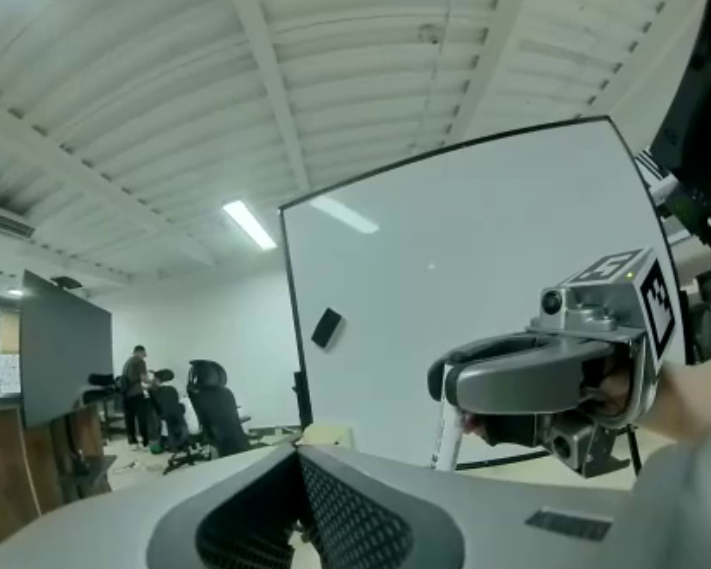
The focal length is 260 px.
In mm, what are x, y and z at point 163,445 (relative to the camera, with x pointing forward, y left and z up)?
(1971, 1975, -1716)

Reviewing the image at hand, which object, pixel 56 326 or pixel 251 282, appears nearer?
pixel 56 326

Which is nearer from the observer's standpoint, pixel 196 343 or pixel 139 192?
pixel 139 192

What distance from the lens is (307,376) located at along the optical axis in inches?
30.33

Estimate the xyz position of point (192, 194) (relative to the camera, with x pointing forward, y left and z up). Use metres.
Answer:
(2.397, 1.690, 1.015)

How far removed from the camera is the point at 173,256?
3611 millimetres

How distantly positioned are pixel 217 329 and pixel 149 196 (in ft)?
7.357

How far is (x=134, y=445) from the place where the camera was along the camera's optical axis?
2477 mm

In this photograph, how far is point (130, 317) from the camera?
11.595 feet

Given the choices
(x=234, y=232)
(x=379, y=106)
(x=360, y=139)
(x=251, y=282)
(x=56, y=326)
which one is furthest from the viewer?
(x=251, y=282)

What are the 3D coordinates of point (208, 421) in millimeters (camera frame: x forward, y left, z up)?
(1276, 863, -829)

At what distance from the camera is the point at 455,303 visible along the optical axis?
0.706 m

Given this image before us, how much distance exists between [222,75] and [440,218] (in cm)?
169.8

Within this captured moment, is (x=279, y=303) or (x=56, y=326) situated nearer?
(x=56, y=326)

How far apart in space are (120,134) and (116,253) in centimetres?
243.2

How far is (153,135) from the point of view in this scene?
1.528 m

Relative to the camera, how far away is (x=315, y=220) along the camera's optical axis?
85.3cm

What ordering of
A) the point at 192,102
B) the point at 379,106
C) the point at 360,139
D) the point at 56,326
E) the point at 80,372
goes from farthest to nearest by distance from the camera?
the point at 360,139, the point at 379,106, the point at 192,102, the point at 80,372, the point at 56,326

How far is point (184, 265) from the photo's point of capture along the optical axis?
385.0 cm

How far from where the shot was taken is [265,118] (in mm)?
1815

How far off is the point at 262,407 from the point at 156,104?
3767 mm

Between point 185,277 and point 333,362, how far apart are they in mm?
4134

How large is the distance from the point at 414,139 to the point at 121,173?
280.7 centimetres
